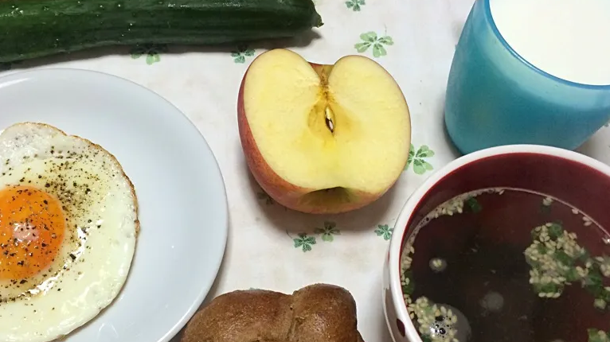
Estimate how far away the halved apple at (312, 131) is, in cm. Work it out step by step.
Edges: (238, 131), (410, 131)
Physical size ≈ 8.0 cm
Size in the image = 410 − 238 = 172 px
Focal length ≈ 630 px
Depth = focal length × physical size ÷ size in the image = 630 × 8.0 ÷ 172 = 29.3 cm
